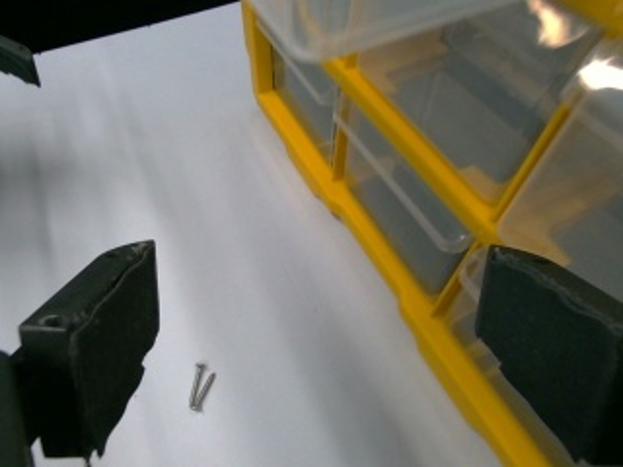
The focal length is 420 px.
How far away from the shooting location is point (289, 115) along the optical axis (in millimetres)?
363

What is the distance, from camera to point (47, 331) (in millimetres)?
58

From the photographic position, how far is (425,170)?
206 millimetres

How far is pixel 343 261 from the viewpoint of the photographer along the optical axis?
30.8 centimetres

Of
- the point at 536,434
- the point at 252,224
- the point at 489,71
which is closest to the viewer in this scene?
the point at 489,71

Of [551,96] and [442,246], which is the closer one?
[551,96]

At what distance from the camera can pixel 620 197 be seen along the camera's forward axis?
132 millimetres

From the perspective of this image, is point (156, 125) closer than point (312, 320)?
No

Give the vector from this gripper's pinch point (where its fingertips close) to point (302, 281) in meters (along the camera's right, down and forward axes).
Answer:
(-0.006, 0.027, 0.186)

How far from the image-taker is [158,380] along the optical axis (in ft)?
0.842

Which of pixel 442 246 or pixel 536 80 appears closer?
pixel 536 80

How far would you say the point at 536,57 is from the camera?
0.140 meters

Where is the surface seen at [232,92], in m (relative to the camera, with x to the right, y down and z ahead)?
(-0.079, -0.141, 0.417)

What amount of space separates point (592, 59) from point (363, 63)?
130mm

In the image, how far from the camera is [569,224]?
151 mm

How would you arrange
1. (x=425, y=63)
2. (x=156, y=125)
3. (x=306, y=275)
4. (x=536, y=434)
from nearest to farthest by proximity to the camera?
(x=425, y=63)
(x=536, y=434)
(x=306, y=275)
(x=156, y=125)

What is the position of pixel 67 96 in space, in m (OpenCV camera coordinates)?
(-0.248, -0.140, 0.409)

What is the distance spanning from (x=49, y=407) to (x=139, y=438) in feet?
0.686

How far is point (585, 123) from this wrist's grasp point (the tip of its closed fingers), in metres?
0.087

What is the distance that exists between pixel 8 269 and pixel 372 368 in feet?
0.891

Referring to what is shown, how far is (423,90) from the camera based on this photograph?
0.198m

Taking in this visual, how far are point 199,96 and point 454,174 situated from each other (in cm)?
29.9

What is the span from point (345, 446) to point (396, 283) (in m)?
0.101

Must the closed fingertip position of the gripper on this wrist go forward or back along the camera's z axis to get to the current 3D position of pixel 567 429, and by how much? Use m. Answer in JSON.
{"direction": "back", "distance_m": 0.038}

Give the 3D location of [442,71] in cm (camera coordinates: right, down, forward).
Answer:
(5.5, -6.8, 18.2)

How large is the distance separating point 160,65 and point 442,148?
0.358 metres

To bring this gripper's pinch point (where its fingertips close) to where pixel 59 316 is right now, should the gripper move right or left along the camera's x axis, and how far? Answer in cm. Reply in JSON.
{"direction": "left", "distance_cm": 3.8}
